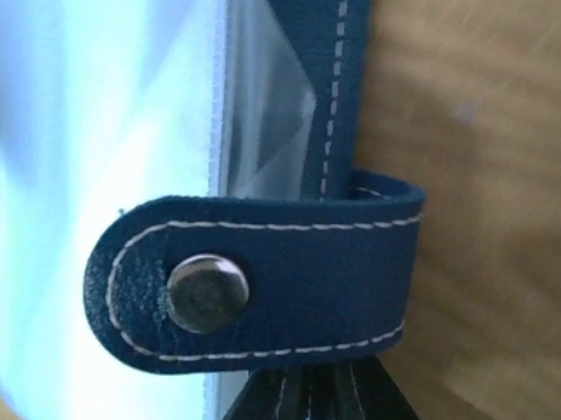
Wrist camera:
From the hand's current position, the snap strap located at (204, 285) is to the left.
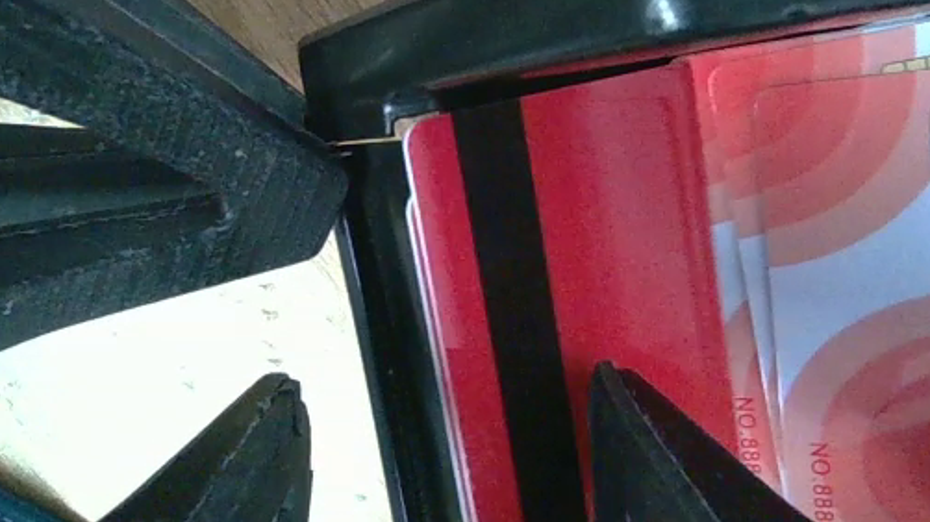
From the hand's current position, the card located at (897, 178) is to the right.
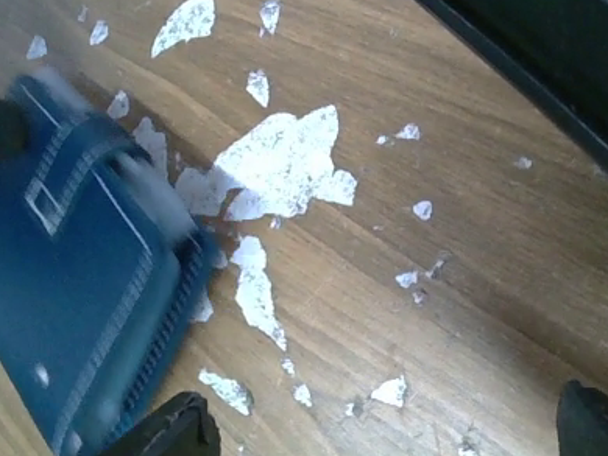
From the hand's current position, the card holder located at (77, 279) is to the left.
